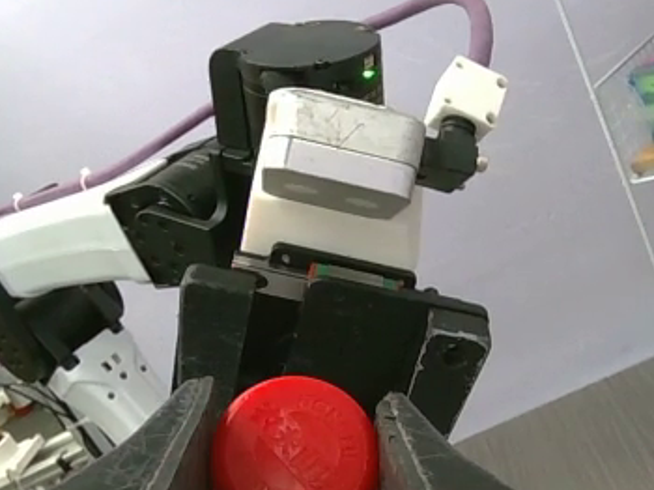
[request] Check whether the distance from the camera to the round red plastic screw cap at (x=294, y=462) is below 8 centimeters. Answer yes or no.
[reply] No
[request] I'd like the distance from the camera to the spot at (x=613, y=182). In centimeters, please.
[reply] 78.0 centimeters, roughly.
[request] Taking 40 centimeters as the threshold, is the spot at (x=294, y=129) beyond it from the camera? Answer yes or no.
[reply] No
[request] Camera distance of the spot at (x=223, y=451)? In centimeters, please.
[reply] Close to 11.8 centimeters.
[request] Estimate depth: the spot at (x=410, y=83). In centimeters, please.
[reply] Close to 76.7 centimeters.
